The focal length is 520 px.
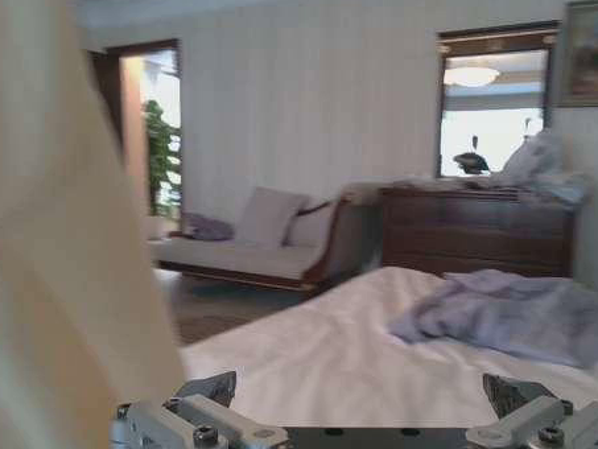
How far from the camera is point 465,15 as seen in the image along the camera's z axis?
3.356m

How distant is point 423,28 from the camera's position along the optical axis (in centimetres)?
351.0

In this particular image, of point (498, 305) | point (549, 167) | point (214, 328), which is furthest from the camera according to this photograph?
point (214, 328)

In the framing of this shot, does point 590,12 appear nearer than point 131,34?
Yes

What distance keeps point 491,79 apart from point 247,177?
6.738 feet

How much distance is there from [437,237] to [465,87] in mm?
1030

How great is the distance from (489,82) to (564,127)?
54.5cm

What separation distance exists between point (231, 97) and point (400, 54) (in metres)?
1.480

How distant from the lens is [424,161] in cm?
357.4

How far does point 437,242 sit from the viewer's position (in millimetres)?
3088

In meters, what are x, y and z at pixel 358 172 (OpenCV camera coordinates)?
(0.444, -0.382, 3.849)

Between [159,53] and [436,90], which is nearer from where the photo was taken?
[436,90]

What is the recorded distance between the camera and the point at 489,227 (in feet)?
9.570

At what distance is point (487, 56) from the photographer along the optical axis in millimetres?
3268

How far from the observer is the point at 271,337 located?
1041 mm

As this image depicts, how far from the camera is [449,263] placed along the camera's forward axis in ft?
9.999

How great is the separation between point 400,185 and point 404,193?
105 mm

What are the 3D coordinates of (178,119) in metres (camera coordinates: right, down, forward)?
(-1.048, -0.918, 4.721)

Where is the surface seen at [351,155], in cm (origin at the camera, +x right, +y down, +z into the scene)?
(39.6, -50.9, 386.5)

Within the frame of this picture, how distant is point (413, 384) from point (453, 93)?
294.8 cm

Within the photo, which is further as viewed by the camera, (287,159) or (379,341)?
(287,159)

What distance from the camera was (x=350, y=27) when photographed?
3784mm

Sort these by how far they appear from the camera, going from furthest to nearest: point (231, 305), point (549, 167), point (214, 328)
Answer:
point (231, 305) > point (214, 328) > point (549, 167)
